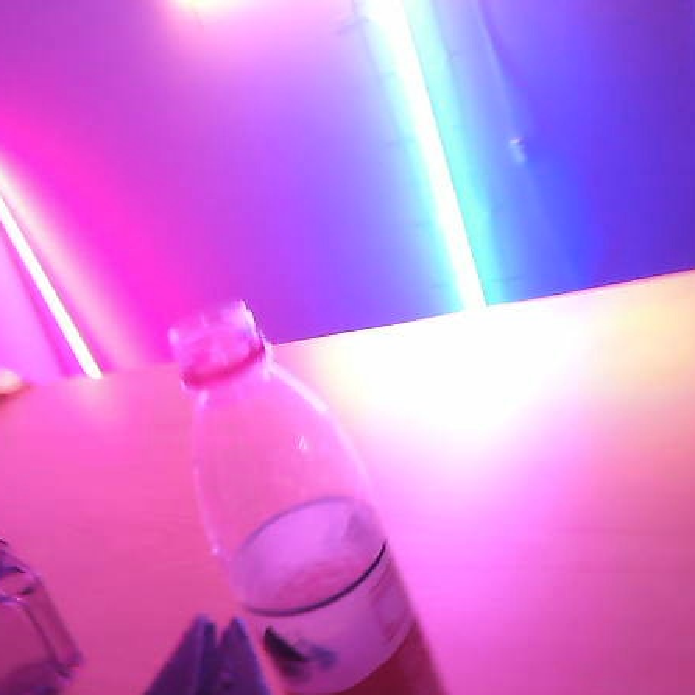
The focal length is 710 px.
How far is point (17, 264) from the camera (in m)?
2.621
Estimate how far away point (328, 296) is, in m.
2.206
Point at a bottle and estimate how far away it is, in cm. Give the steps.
Location: (298, 541)
Endpoints: (223, 565), (373, 511)
Size in pixels = sqrt((373 - 223)^2 + (565 - 511)^2) = 159 px
Real size ≈ 5.8 cm
Depth = focal length * real size / size in pixels = 710 * 5.8 / 159 = 25.9 cm
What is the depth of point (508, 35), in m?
1.659
